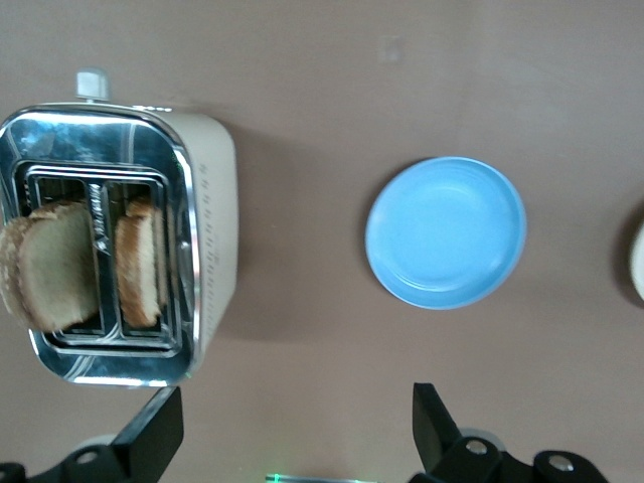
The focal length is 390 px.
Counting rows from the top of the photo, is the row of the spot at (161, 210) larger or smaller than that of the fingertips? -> Smaller
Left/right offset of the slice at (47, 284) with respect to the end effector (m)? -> Left by 0.20 m
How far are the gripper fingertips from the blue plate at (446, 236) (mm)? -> 386 mm
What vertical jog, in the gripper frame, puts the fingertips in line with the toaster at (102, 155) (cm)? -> Up by 12 cm
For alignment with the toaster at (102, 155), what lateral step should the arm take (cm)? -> Left by 16 cm
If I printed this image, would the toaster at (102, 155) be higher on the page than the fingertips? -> Yes
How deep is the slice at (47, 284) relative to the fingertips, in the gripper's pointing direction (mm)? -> 135 mm
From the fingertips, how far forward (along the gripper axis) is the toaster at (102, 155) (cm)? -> 14 cm
